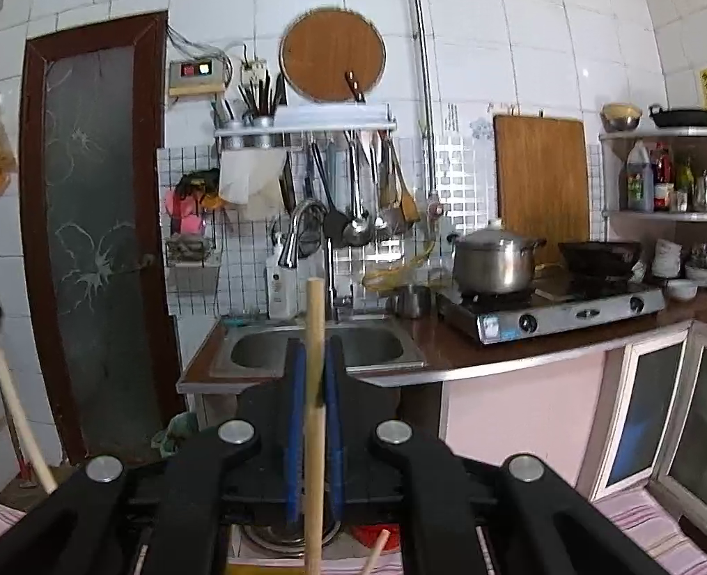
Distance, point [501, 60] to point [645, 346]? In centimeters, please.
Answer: 113.6 cm
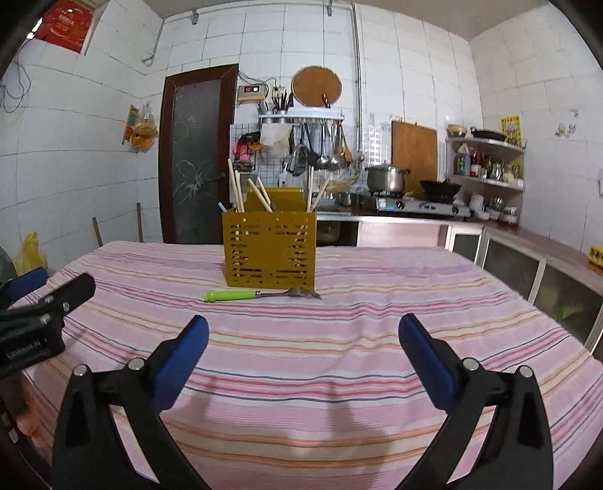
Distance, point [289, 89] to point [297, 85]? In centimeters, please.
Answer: 6.4 cm
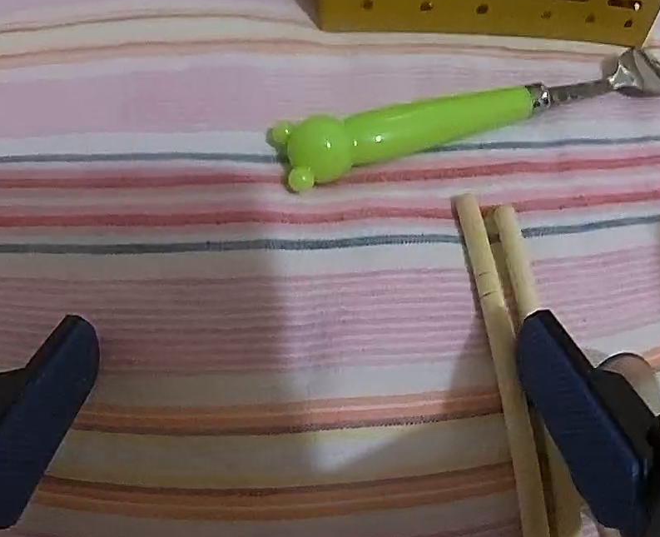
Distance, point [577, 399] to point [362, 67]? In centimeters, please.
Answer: 12.1 cm
